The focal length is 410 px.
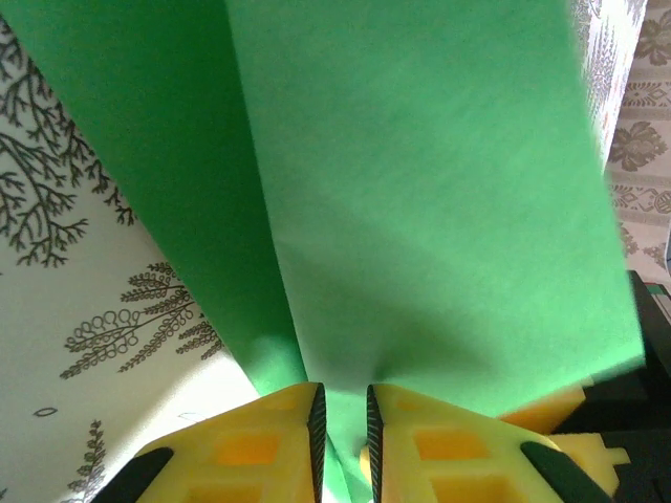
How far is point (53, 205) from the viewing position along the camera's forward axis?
6.6 centimetres

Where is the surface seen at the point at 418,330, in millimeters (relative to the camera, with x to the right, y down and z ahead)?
(16, 16, 82)

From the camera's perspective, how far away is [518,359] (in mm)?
88

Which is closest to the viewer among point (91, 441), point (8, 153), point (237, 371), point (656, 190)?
point (8, 153)

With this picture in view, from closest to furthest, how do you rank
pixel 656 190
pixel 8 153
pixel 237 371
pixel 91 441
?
pixel 8 153, pixel 91 441, pixel 237 371, pixel 656 190

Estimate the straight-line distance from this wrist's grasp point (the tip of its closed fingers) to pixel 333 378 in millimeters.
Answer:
7

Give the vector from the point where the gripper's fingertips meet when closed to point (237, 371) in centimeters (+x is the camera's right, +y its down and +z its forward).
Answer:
(-2.8, -0.3, 1.3)

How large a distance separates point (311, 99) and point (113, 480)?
0.202 ft

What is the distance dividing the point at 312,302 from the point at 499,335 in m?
0.039

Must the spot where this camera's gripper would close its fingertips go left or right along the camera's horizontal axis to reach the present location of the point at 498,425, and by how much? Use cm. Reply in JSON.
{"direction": "right", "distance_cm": 2.5}

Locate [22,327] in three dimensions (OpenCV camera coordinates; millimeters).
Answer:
(-52, 12, 66)

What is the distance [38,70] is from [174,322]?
0.051 m

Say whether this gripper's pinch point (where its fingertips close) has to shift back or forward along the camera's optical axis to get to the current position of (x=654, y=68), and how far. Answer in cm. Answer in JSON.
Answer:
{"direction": "forward", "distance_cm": 44.8}

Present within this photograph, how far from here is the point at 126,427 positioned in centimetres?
8.5

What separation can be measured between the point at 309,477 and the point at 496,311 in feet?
0.150

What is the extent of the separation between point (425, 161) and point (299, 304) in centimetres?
3.7

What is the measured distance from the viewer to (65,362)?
0.238 ft

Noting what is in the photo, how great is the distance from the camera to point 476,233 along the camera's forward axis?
0.229 feet

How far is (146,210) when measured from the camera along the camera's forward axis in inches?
2.80

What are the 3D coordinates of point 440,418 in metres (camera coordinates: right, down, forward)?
(0.018, 0.030, 0.072)

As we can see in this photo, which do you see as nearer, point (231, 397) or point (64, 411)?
point (64, 411)

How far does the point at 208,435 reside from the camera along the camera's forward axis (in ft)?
0.224

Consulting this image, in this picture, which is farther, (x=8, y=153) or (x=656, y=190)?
(x=656, y=190)

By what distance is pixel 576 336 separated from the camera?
0.086 m

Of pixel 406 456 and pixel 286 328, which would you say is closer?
pixel 406 456

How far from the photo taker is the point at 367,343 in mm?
85

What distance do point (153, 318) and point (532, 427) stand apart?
106 mm
